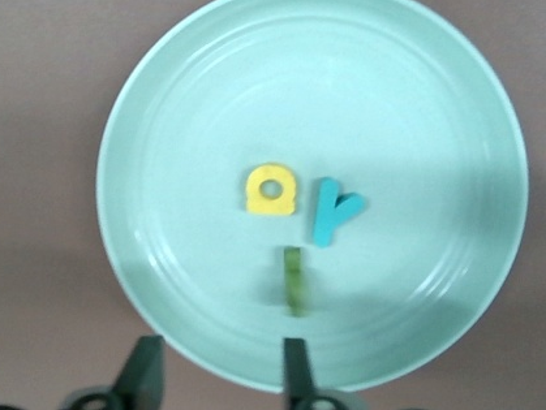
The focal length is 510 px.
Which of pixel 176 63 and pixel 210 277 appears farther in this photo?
pixel 210 277

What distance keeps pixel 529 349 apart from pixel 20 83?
0.30 metres

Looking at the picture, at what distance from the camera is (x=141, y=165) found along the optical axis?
9.65 inches

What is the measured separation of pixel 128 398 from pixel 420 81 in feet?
0.61

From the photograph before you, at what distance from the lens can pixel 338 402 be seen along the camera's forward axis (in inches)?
4.73

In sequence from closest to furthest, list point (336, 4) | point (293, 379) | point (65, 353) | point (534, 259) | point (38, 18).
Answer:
point (293, 379) < point (336, 4) < point (38, 18) < point (534, 259) < point (65, 353)

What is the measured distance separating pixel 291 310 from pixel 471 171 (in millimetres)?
115

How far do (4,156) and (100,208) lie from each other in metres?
0.07

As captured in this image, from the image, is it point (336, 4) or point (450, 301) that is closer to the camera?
point (336, 4)

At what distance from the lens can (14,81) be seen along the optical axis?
25.3cm

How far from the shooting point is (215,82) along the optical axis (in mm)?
239

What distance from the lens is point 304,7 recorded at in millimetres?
224

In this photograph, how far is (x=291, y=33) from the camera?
232mm

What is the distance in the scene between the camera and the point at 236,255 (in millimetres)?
263

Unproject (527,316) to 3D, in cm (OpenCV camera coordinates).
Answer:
(13.5, 5.9, 27.3)

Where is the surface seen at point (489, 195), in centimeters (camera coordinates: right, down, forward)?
(10.3, -0.5, 24.2)

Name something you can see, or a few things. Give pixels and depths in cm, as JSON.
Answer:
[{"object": "green plate", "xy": [411, 78], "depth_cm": 23.5}, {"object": "yellow letter", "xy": [270, 190], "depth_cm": 25.5}, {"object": "dark olive-green letter", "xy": [295, 280], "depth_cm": 26.4}]

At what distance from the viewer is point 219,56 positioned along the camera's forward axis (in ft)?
0.77
